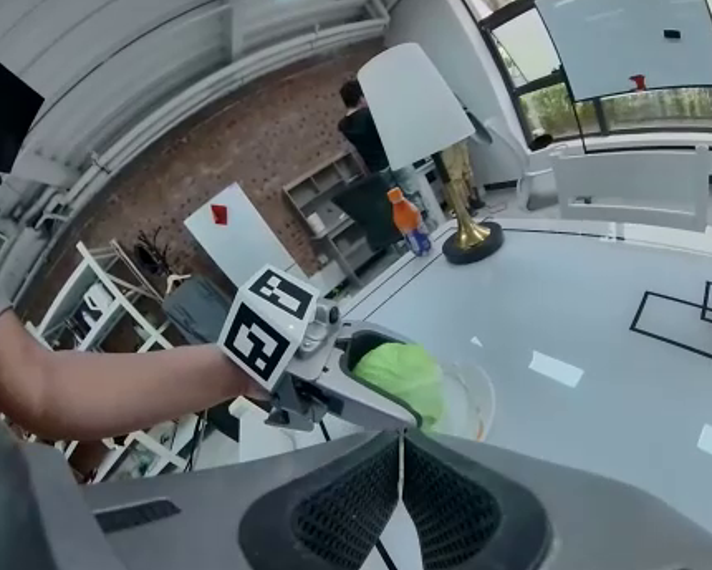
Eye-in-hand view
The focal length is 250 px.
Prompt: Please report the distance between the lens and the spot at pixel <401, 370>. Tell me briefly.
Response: It's about 0.21 meters away.

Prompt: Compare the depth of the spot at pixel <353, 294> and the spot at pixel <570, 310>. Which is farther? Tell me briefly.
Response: That's the spot at pixel <353, 294>.

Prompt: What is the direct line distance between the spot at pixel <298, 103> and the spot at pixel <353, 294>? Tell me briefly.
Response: Roughly 2.32 meters in a straight line.

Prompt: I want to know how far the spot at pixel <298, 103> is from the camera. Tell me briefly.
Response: I'd estimate 2.63 meters.

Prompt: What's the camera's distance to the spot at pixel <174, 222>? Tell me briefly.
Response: Estimated at 2.40 meters.

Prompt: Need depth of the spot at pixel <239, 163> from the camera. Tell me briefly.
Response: Around 2.54 meters.

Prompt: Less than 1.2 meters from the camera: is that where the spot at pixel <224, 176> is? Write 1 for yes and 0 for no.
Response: 0

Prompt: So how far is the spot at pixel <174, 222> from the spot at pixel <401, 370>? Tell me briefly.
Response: It comes to 3.03 meters.

